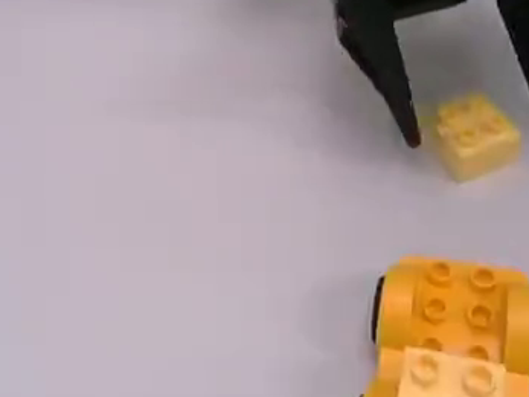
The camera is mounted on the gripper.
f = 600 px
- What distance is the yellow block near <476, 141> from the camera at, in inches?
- 10.9 inches
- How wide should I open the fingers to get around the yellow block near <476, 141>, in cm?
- 3.6 centimetres
